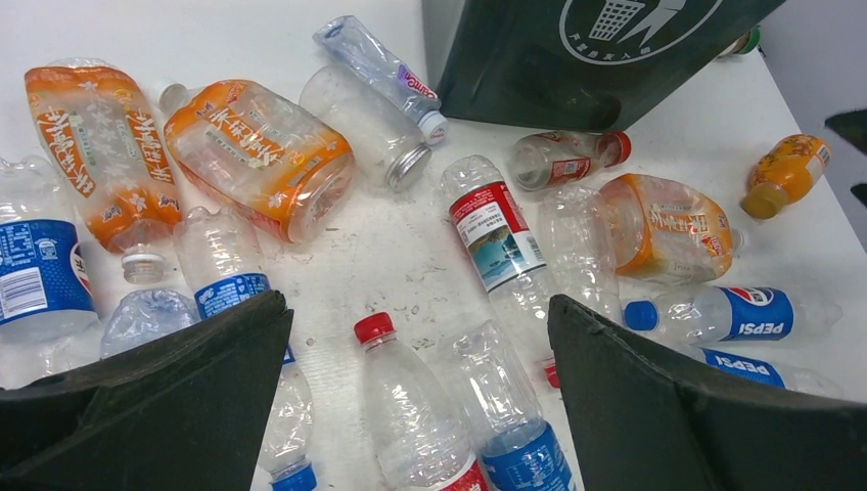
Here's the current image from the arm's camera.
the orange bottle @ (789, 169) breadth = 0.067 m.
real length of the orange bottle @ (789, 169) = 0.126 m.
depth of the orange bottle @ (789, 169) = 0.544 m.
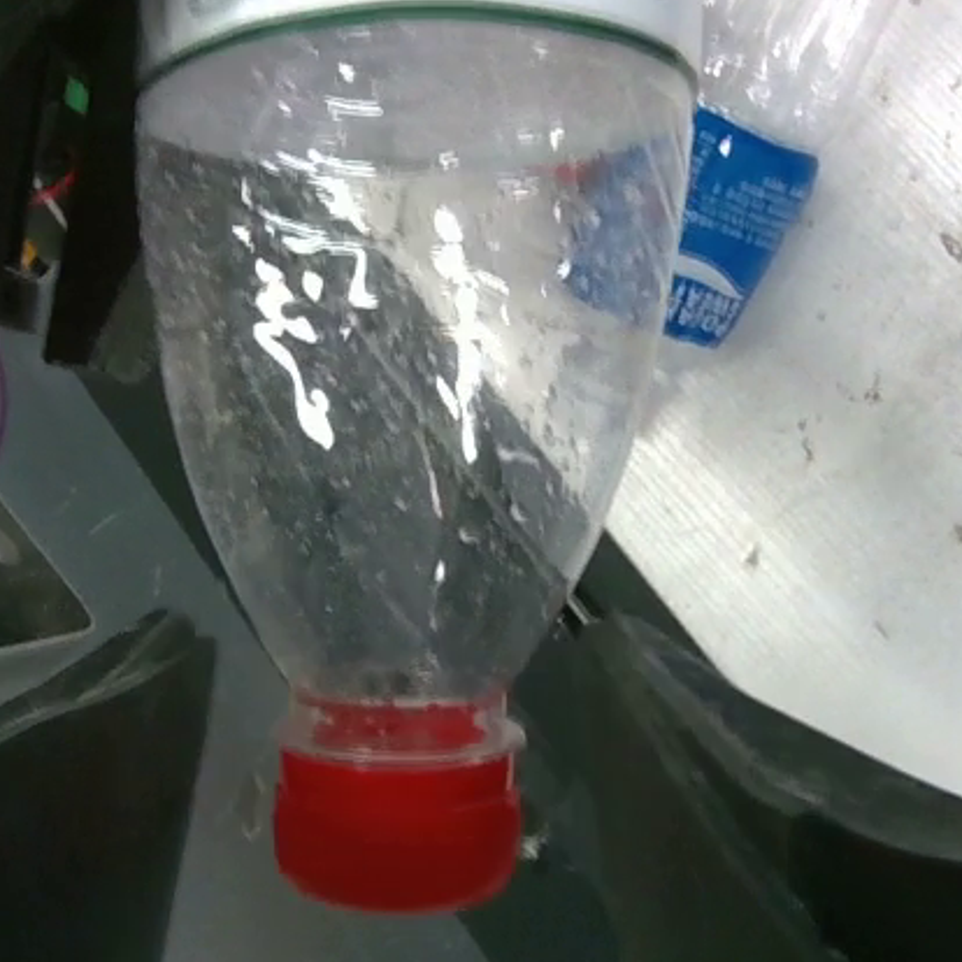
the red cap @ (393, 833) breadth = 0.017 m.
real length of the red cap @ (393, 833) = 0.030 m.
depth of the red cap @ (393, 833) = 0.115 m.
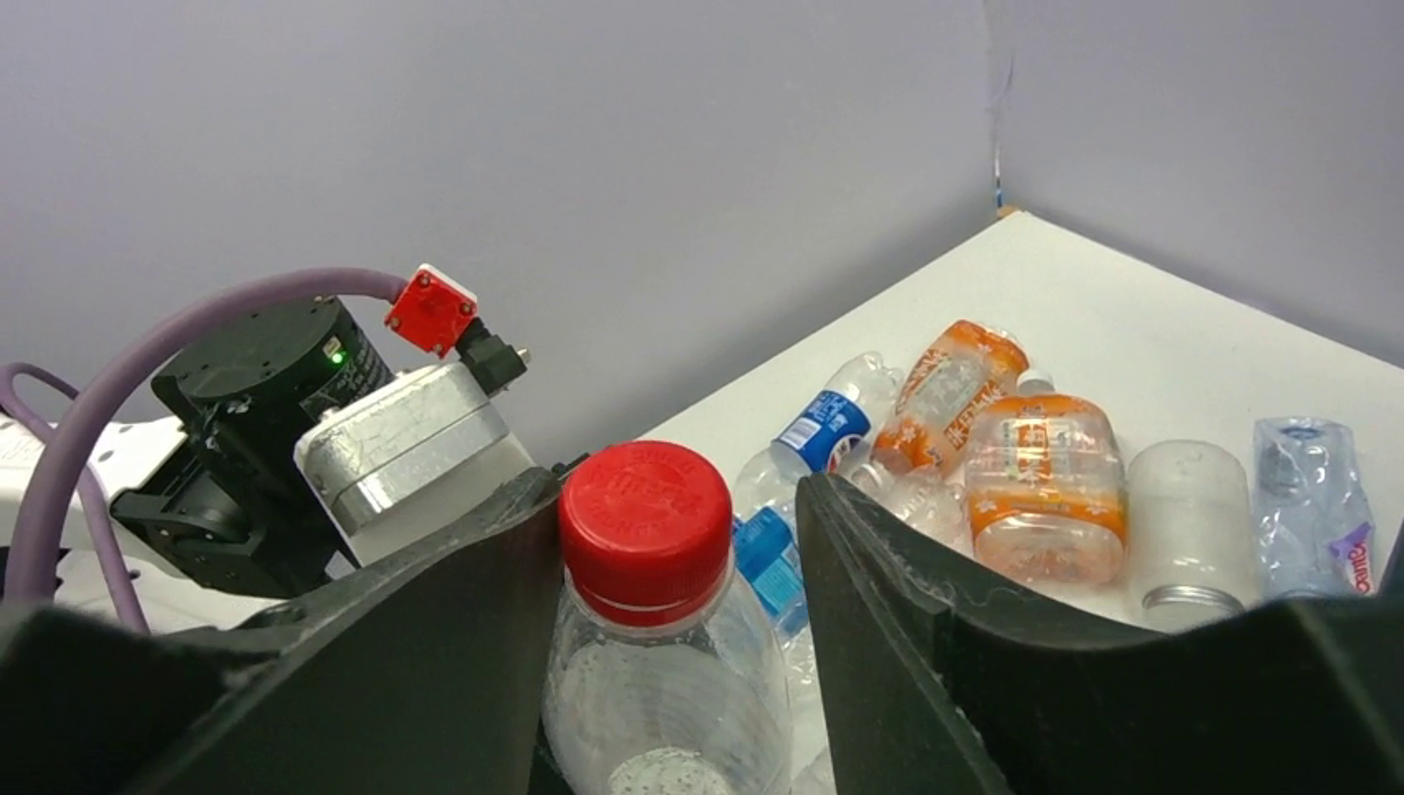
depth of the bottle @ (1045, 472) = 0.523 m.
